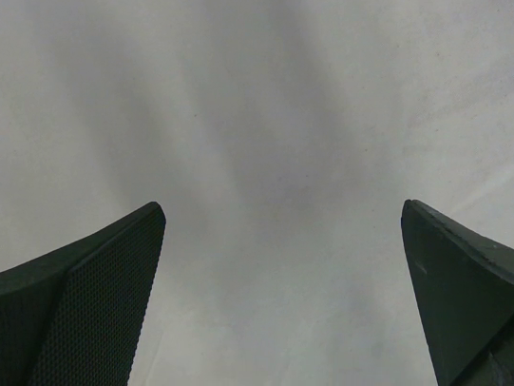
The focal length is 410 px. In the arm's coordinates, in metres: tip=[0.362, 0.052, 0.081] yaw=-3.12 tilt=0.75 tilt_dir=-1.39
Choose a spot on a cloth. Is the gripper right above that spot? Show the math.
Cloth: pixel (276, 81)
Spot straight below the gripper: (301, 179)
Offset right in the picture ≈ -0.012 m
Offset up in the picture ≈ 0.050 m
Picture right, in the arm's axes = (cos(yaw), sin(yaw)) = (cos(-3.12), sin(-3.12)) = (-1.000, -0.022)
Picture up, in the arm's axes = (-sin(yaw), cos(yaw)) = (0.022, -1.000)
Move = offset right · picture right + offset up · picture up = -0.012 · (-1.000, -0.022) + 0.050 · (0.022, -1.000) = (0.013, -0.050) m
Target = tip + move = (0.362, 0.052) + (0.013, -0.050) = (0.375, 0.002) m
Distance to move = √(0.013² + (-0.050)²) = 0.052 m
Lined up (within 0.02 m)? 0.052 ≥ 0.02, so no
